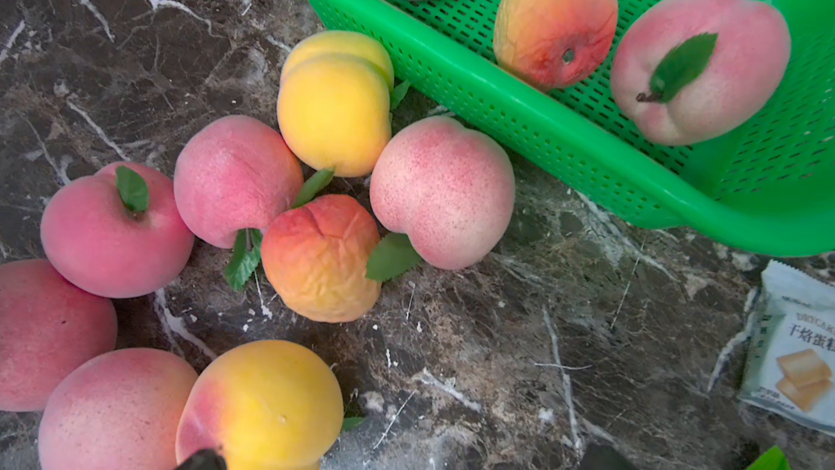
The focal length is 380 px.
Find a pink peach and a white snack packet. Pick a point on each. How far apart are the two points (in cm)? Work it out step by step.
Pink peach: at (120, 253), depth ≈ 20.9 cm
White snack packet: at (801, 332), depth ≈ 22.1 cm
Difference in the image plane ≈ 39.5 cm
Depth difference = 22.1 − 20.9 = 1.2 cm
Total distance = √(difference in the image plane² + depth difference²) = √(39.5² + 1.2²) = 39.5 cm
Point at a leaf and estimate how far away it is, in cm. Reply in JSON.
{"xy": [131, 183], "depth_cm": 20.9}
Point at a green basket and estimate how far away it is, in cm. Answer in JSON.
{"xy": [786, 188], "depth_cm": 18.8}
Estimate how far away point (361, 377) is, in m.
0.248
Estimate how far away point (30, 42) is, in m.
0.322
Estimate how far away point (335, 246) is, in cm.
20.0
